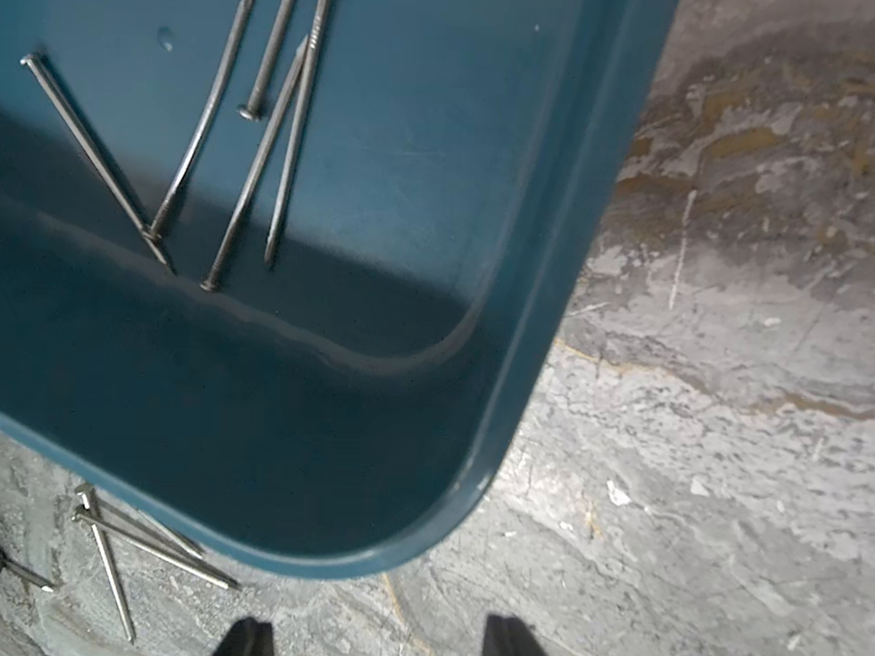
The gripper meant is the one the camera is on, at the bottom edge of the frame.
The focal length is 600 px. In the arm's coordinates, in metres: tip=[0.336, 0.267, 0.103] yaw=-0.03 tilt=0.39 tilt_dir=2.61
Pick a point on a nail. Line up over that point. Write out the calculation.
Nail: at (242, 15)
Where the gripper would land: (443, 545)
Offset right in the picture ~ -0.075 m
Offset up in the picture ~ 0.102 m
Picture right, in the arm's axes = (cos(yaw), sin(yaw)) = (cos(-0.03), sin(-0.03)) = (1.000, -0.030)
Picture up, in the arm's axes = (-sin(yaw), cos(yaw)) = (0.030, 1.000)
Move = offset right * picture right + offset up * picture up = -0.075 * (1.000, -0.030) + 0.102 * (0.030, 1.000) = (-0.072, 0.104) m
Target = tip + move = (0.336, 0.267) + (-0.072, 0.104) = (0.264, 0.371) m
Distance to move = sqrt((-0.072)**2 + 0.104**2) = 0.126 m
Lined up before moving (within 0.02 m)? 0.126 >= 0.02, so no
